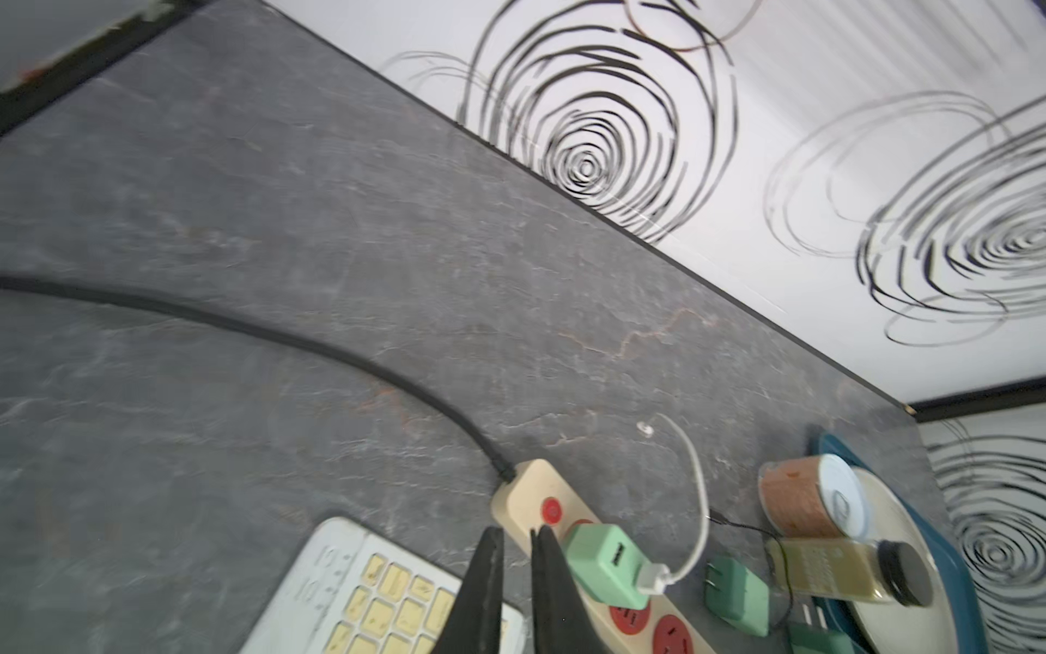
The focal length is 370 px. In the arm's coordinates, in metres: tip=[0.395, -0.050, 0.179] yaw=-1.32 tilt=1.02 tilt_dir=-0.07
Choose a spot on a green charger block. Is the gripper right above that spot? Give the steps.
Green charger block: at (735, 591)
Where the gripper would land: (397, 533)
Error right in the picture: about 0.274 m
Error up in the picture: about -0.041 m
Picture right, in the arm's axes = (cos(yaw), sin(yaw)) = (cos(-1.32), sin(-1.32)) = (0.248, -0.969)
Picture up, in the arm's axes = (-sin(yaw), cos(yaw)) = (0.969, 0.248)
Move = error right * picture right + error up * picture up = 0.274 * (0.248, -0.969) + (-0.041) * (0.969, 0.248) = (0.028, -0.276) m
New position = tip + move = (0.395, -0.050) + (0.028, -0.276) = (0.423, -0.326) m
Length of the move = sqrt(0.028^2 + (-0.276)^2) = 0.277 m
Lined up (within 0.02 m)? 0.277 >= 0.02, so no
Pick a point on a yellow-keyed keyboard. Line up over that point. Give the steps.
Yellow-keyed keyboard: at (361, 593)
Where the gripper would land: (397, 533)
Error right in the picture: about -0.017 m
Error up in the picture: about -0.029 m
Picture right, in the arm's axes = (cos(yaw), sin(yaw)) = (cos(-1.32), sin(-1.32)) = (0.248, -0.969)
Picture up, in the arm's axes = (-sin(yaw), cos(yaw)) = (0.969, 0.248)
Move = error right * picture right + error up * picture up = -0.017 * (0.248, -0.969) + (-0.029) * (0.969, 0.248) = (-0.032, 0.009) m
New position = tip + move = (0.395, -0.050) + (-0.032, 0.009) = (0.363, -0.041) m
Length of the move = sqrt((-0.032)^2 + 0.009^2) = 0.033 m
Lined up already (within 0.02 m)? 0.033 >= 0.02, so no
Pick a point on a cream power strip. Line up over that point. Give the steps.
Cream power strip: at (539, 500)
Where the gripper would land: (397, 533)
Error right in the picture: about 0.088 m
Error up in the picture: about 0.019 m
Picture right, in the arm's axes = (cos(yaw), sin(yaw)) = (cos(-1.32), sin(-1.32)) = (0.248, -0.969)
Picture up, in the arm's axes = (-sin(yaw), cos(yaw)) = (0.969, 0.248)
Move = error right * picture right + error up * picture up = 0.088 * (0.248, -0.969) + 0.019 * (0.969, 0.248) = (0.040, -0.081) m
New position = tip + move = (0.395, -0.050) + (0.040, -0.081) = (0.435, -0.131) m
Length of the move = sqrt(0.040^2 + (-0.081)^2) = 0.090 m
Lined up already (within 0.02 m)? 0.090 >= 0.02, so no
